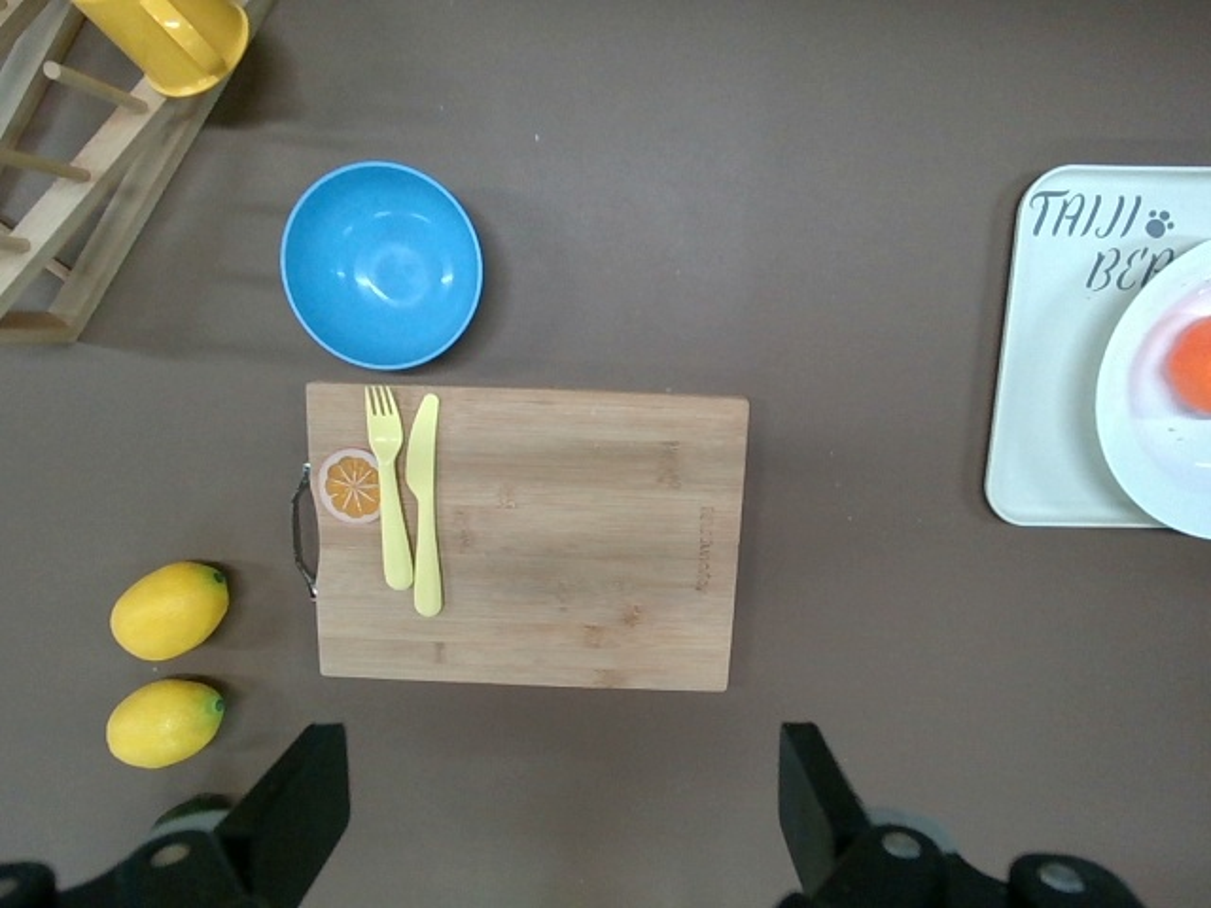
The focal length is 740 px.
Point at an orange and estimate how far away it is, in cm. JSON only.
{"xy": [347, 490], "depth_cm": 55.4}
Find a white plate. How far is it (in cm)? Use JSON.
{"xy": [1155, 439], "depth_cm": 55.5}
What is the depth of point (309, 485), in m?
0.560
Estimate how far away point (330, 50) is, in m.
0.508
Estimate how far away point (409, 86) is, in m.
0.512
